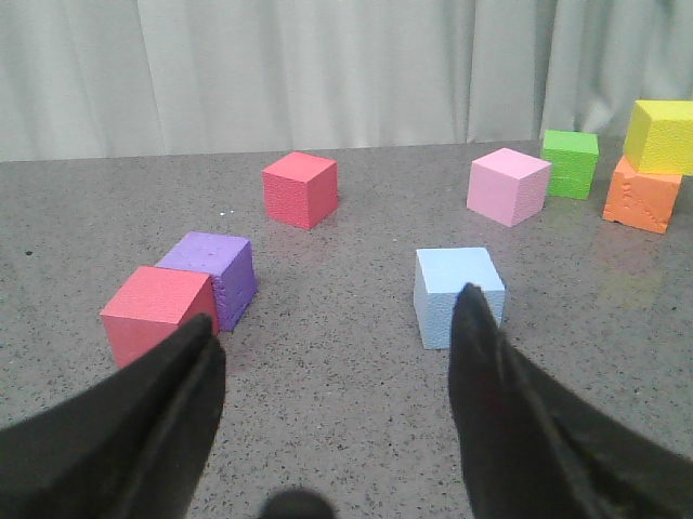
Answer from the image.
range to the point at column 645, row 111:
54.9 centimetres.
nearest to cam (the point at column 216, row 93|the point at column 458, row 468):
The point at column 458, row 468.
the point at column 282, row 194 observed depth:
58.8 centimetres.
Euclidean distance the point at column 282, row 194 to the point at column 3, row 177:
42.1 centimetres.
